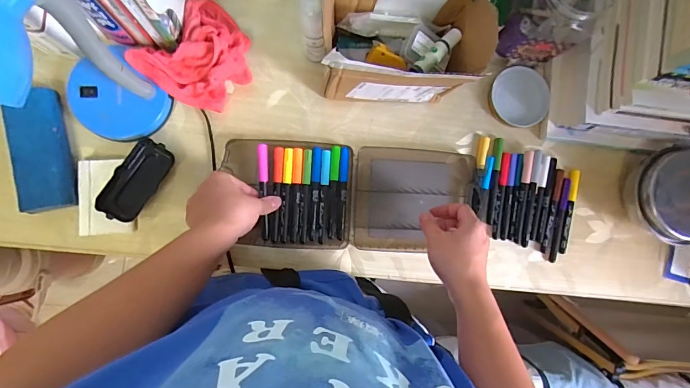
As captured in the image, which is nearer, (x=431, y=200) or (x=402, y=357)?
(x=402, y=357)

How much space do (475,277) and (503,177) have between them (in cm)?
22.8

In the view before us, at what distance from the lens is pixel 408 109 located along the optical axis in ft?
1.86

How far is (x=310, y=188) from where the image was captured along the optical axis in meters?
0.53

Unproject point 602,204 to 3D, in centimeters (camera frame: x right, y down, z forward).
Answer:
(42.3, 1.7, 61.6)

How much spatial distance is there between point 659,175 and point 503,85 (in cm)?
25.2

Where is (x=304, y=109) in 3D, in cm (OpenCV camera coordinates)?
(-5.9, -12.4, 54.8)

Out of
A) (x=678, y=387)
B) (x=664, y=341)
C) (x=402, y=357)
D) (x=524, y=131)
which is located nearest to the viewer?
(x=402, y=357)

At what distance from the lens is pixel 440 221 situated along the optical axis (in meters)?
0.50

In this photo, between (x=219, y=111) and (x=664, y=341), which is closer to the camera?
(x=219, y=111)

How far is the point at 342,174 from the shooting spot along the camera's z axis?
53.9cm

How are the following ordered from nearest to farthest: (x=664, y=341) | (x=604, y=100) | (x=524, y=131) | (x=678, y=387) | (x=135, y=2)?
1. (x=135, y=2)
2. (x=604, y=100)
3. (x=524, y=131)
4. (x=678, y=387)
5. (x=664, y=341)

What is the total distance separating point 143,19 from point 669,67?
0.63m

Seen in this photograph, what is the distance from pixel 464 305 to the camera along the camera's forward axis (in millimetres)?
392

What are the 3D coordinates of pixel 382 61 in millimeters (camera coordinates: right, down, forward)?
(49, -173, 488)

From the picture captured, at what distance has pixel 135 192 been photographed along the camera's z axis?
0.49 meters

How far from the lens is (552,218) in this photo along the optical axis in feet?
1.90

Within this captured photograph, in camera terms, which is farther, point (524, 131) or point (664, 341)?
point (664, 341)

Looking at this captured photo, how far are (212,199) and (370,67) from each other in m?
0.23

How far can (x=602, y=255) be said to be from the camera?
0.59 m

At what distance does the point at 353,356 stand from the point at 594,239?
0.51 metres

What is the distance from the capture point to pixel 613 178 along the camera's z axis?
0.63 m

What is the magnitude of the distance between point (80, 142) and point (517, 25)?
23.89 inches
